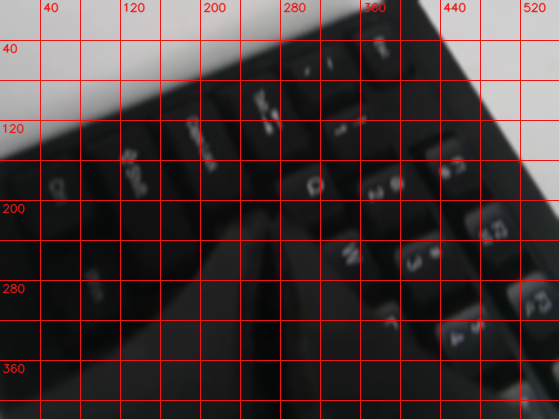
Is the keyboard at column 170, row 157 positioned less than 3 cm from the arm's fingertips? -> no
